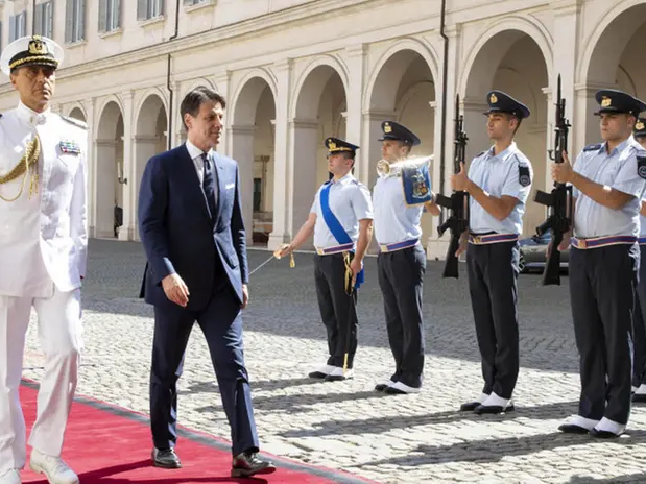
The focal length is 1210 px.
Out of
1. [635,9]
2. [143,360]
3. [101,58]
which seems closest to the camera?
[143,360]

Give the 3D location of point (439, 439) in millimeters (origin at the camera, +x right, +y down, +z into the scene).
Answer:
(616, 1041, 6388)

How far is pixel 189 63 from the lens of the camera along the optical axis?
33.5 metres

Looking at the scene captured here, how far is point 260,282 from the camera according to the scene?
66.5 ft

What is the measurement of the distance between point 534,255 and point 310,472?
17.3m

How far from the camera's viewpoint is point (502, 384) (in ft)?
23.6

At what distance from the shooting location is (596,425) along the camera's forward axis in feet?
21.4

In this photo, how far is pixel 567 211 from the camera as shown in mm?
6760

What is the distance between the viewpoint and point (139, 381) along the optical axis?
8.49 metres

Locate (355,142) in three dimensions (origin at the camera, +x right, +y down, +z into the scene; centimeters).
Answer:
(72, -222, 2698)

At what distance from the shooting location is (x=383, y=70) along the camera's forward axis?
2601 cm

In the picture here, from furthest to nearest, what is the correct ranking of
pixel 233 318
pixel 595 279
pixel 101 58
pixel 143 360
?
pixel 101 58 > pixel 143 360 > pixel 595 279 > pixel 233 318

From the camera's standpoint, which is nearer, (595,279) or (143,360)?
(595,279)

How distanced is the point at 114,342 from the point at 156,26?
83.6 ft

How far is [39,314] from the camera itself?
4973mm

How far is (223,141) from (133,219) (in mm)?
5947

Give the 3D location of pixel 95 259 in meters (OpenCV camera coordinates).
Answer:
(-5.06, 0.38, 27.00)

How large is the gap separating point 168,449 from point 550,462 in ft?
5.95

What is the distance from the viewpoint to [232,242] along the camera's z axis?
566 centimetres

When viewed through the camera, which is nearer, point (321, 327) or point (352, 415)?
point (352, 415)

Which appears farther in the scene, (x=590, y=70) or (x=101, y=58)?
(x=101, y=58)

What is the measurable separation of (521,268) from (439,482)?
1736 centimetres

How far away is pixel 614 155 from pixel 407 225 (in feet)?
6.46
